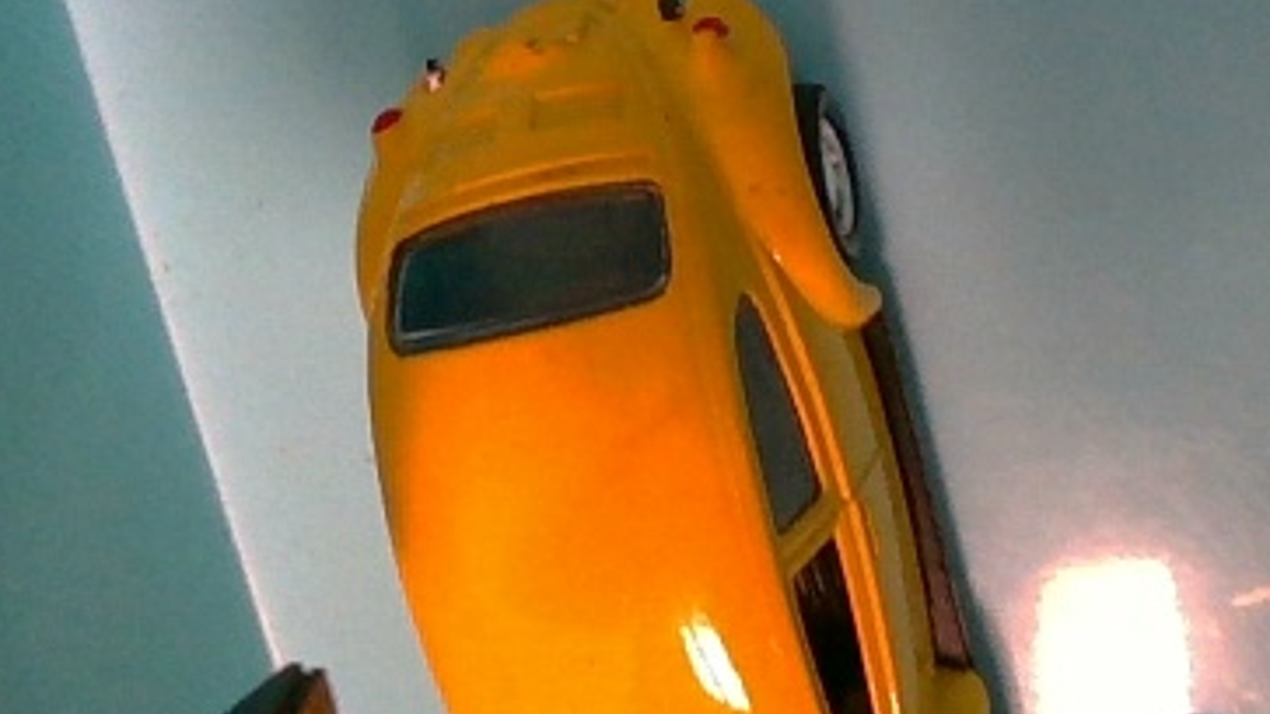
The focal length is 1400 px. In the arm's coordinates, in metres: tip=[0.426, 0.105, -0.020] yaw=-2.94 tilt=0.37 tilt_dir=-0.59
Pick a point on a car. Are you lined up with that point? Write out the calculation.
Car: at (669, 540)
Spot straight below the gripper: (893, 585)
Gap right in the picture ≈ -0.016 m
Gap up in the picture ≈ 0.007 m
Picture right, in the arm's axes = (cos(yaw), sin(yaw)) = (cos(-2.94), sin(-2.94)) = (-0.980, -0.200)
Picture up, in the arm's axes = (-sin(yaw), cos(yaw)) = (0.200, -0.980)
Move = gap right × picture right + gap up × picture up = -0.016 × (-0.980, -0.200) + 0.007 × (0.200, -0.980) = (0.017, -0.004) m
Goal = tip + move = (0.426, 0.105) + (0.017, -0.004) = (0.443, 0.101) m
Length of the move = √(0.017² + (-0.004)²) = 0.017 m
Lined up (within 0.02 m)? 0.017 < 0.02, so yes
